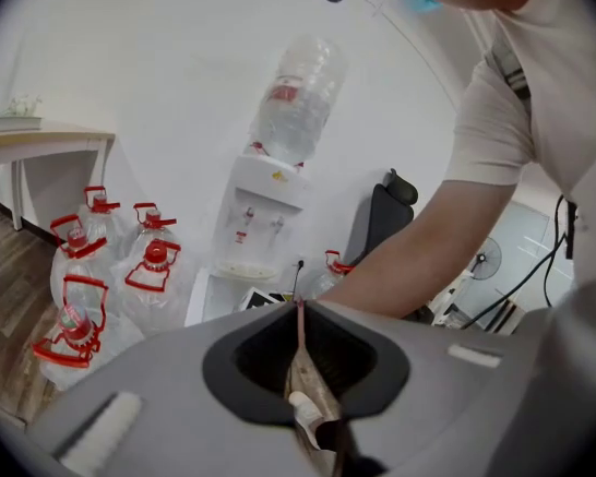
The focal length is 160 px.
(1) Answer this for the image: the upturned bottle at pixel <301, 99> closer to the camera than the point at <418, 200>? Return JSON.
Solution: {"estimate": true}
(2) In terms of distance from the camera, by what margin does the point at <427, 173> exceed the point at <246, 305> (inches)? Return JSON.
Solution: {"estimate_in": 34.0}
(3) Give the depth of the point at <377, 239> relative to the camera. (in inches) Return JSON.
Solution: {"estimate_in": 37.3}
